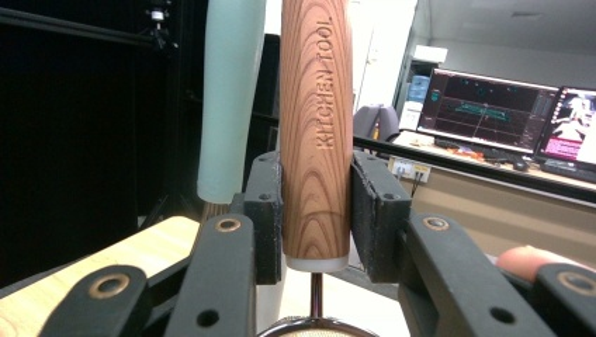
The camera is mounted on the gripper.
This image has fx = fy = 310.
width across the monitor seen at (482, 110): 34 centimeters
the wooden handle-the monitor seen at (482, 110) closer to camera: the wooden handle
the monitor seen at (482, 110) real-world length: 59 centimeters
